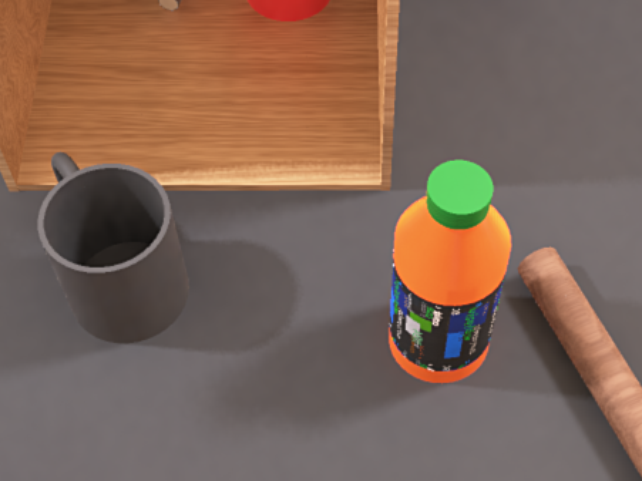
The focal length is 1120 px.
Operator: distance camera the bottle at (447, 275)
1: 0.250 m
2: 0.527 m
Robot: 2
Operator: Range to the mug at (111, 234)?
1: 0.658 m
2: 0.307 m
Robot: 1
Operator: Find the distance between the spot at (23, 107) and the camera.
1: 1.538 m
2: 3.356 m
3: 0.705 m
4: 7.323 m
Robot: 3
